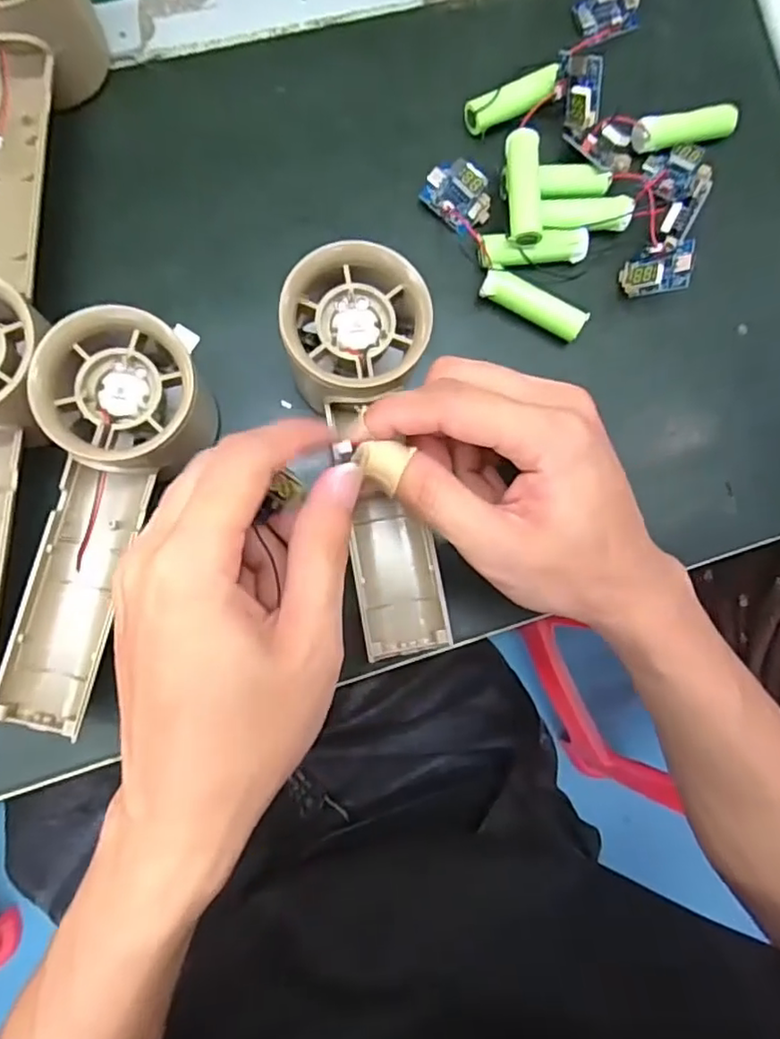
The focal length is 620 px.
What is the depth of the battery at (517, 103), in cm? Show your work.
Opposite edges: (463, 123), (558, 80)
True size ≈ 5.0 cm
Size in the image = √((558 − 463)² + (123 − 80)²) = 104 px
Depth = focal length × true size ÷ size in the image = 620 × 5.0 ÷ 104 = 29.8 cm
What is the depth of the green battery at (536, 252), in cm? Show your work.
Opposite edges: (478, 253), (589, 246)
True size ≈ 5.2 cm
Size in the image = √((589 − 478)² + (253 − 246)²) = 111 px
Depth = focal length × true size ÷ size in the image = 620 × 5.2 ÷ 111 = 29.0 cm
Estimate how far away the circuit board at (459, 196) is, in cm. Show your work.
Opposite edges: (430, 170), (487, 220)
True size ≈ 3.6 cm
Size in the image = √((487 − 430)² + (220 − 170)²) = 76 px
Depth = focal length × true size ÷ size in the image = 620 × 3.6 ÷ 76 = 29.4 cm
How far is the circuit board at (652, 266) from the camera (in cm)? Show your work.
Opposite edges: (618, 285), (694, 262)
True size ≈ 3.7 cm
Size in the image = √((694 − 618)² + (285 − 262)²) = 79 px
Depth = focal length × true size ÷ size in the image = 620 × 3.7 ÷ 79 = 29.0 cm
